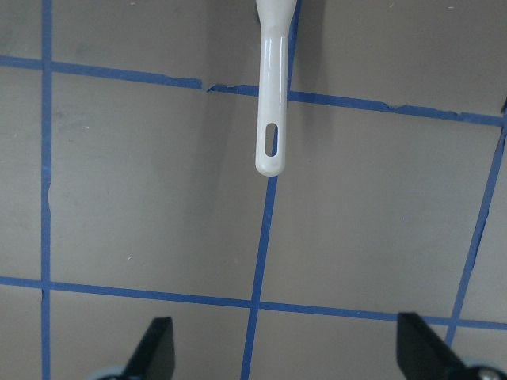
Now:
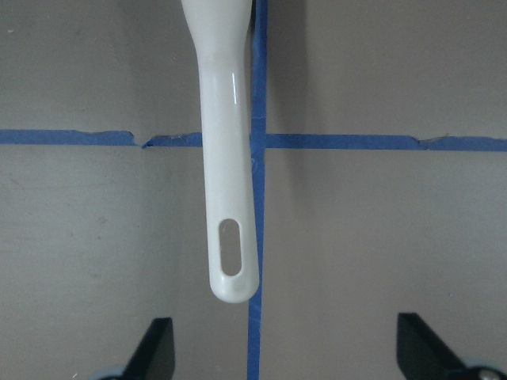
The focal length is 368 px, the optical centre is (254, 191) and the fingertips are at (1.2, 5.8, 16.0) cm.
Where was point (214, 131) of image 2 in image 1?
[268, 71]
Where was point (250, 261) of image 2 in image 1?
[282, 150]
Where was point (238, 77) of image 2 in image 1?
[285, 45]
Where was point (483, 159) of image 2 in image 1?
[429, 123]
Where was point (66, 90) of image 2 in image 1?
[162, 47]
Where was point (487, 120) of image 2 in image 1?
[433, 97]
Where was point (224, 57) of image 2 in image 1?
[278, 30]
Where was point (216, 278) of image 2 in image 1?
[260, 157]
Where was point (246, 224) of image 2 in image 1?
[282, 128]
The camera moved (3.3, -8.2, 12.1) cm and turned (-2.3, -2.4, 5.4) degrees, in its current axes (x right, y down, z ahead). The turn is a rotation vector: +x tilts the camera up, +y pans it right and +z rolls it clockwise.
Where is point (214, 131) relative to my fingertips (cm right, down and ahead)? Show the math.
In image 1: (268, 71)
Lens distortion: small
With the camera's turn undone = (268, 71) rotated by (2.3, 2.4, -5.4) degrees = (272, 53)
Parallax in y = 53 - 131 = -78 px
Pixels from centre = 53 - 191 = -138 px
Depth = (focal length × move down - pixels from centre × move ahead) / parallax = (368 × (-8.2) - (-138) × 12.1) / (-78) = (-3017.6 - (-1669.8)) / (-78) = -1347.8 / (-78) = 17.3 cm
Right of the camera = (x - centre x) × depth / focal length = (214 - 254) × 17.3 / 368 = -1.9 cm
Down from the camera = (y - centre y) × depth / focal length = (131 - 191) × 17.3 / 368 = -2.8 cm
Offset = (right, down, depth) - fingertips = (-1.9, -2.8, 17.3) - (1.2, 5.8, 16.0) = (-3.1, -8.6, 1.3) cm
Would closing now pinch that exact spot? no
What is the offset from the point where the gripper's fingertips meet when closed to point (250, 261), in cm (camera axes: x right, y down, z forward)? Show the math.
In image 1: (282, 150)
Lens distortion: small
With the camera's turn undone = (282, 150) rotated by (2.3, 2.4, -5.4) degrees = (293, 132)
Parallax in y = 132 - 261 = -129 px
Pixels from centre = 132 - 191 = -59 px
Depth = (focal length × move down - pixels from centre × move ahead) / parallax = (368 × (-8.2) - (-59) × 12.1) / (-129) = (-3017.6 - (-713.9)) / (-129) = -2303.7 / (-129) = 17.9 cm
Right of the camera = (x - centre x) × depth / focal length = (250 - 254) × 17.9 / 368 = -0.2 cm
Down from the camera = (y - centre y) × depth / focal length = (261 - 191) × 17.9 / 368 = 3.4 cm
Offset = (right, down, depth) - fingertips = (-0.2, 3.4, 17.9) - (1.2, 5.8, 16.0) = (-1.4, -2.4, 1.9) cm
Would closing now pinch that exact spot? no
